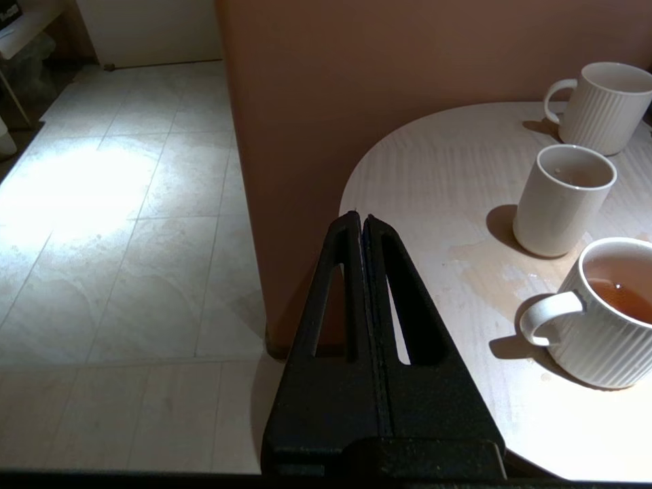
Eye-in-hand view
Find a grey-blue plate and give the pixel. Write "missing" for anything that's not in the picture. missing
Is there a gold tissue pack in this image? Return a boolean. False
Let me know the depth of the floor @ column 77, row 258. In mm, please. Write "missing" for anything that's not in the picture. 1481
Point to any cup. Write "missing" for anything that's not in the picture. column 558, row 202
